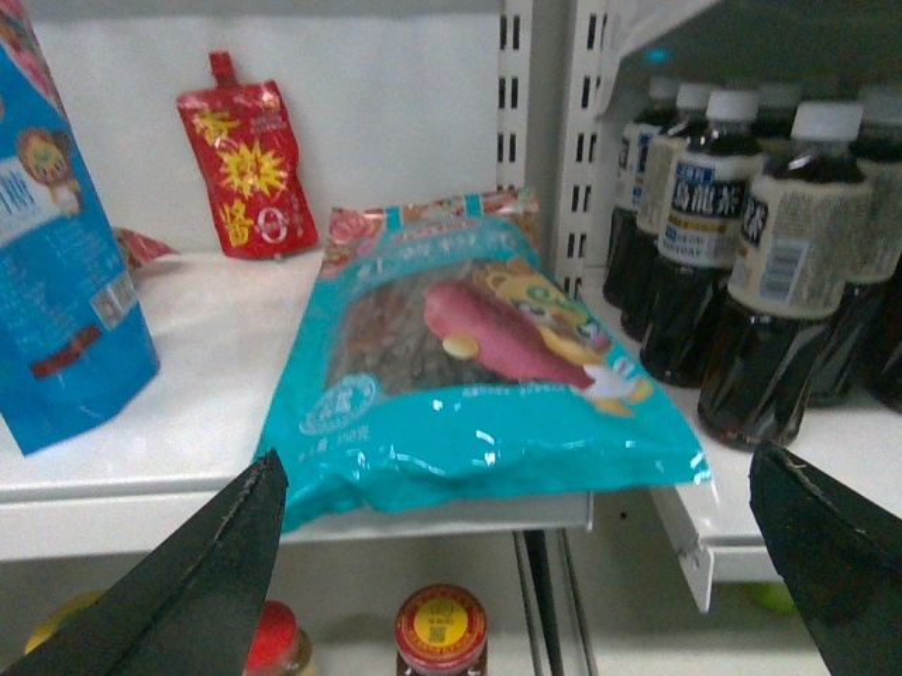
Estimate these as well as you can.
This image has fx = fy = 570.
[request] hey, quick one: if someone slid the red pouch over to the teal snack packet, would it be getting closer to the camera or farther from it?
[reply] closer
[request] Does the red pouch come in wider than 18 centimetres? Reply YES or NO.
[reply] NO
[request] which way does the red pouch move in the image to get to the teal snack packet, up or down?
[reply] down
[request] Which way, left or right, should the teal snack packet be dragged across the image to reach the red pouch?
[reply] left
